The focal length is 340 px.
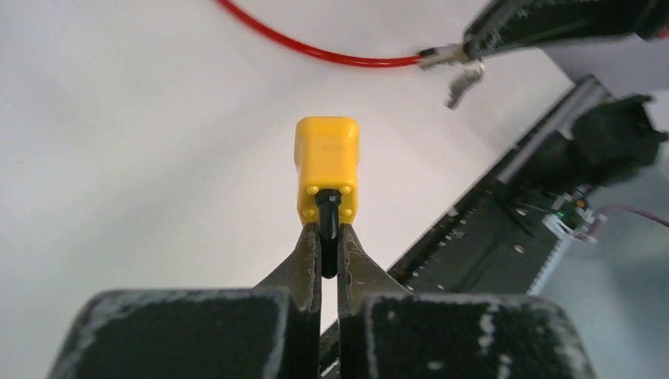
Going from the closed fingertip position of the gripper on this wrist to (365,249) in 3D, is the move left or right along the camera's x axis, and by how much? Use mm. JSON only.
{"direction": "right", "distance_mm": 34}

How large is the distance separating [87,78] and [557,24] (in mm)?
407

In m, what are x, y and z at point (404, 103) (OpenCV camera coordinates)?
(0.093, -0.120, 0.467)

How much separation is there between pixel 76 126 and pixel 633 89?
2.851ft

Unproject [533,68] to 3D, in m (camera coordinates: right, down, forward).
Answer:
(0.348, -0.216, 0.595)

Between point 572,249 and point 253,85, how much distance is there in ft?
1.558

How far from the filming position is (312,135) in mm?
139

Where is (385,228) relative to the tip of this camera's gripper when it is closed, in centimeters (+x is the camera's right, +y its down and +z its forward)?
(5.8, 2.6, 23.7)

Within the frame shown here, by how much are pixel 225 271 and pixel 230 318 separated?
1.006 ft

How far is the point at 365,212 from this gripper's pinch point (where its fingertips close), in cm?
23.9

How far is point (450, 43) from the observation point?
0.548m

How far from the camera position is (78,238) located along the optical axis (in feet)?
0.952

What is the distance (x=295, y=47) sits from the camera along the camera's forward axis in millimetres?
437

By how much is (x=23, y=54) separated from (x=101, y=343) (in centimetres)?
44.3

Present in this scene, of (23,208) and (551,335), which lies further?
(23,208)

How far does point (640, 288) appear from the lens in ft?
1.568

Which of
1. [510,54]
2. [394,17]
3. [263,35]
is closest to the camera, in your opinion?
[263,35]

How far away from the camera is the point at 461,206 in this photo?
437 millimetres

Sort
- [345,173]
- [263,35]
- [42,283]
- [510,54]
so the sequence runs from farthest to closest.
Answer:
1. [510,54]
2. [263,35]
3. [42,283]
4. [345,173]

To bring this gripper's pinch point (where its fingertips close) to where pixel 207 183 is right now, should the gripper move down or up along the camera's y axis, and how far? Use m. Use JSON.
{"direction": "up", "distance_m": 0.025}

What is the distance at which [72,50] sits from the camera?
0.349 meters

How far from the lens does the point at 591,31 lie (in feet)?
0.561

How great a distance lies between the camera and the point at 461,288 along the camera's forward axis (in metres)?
0.386

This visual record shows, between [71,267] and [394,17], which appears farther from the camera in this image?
[394,17]

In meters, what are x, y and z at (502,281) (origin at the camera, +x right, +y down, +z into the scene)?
(0.199, 0.109, 0.405)

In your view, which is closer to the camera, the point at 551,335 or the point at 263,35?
the point at 551,335

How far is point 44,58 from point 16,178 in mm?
131
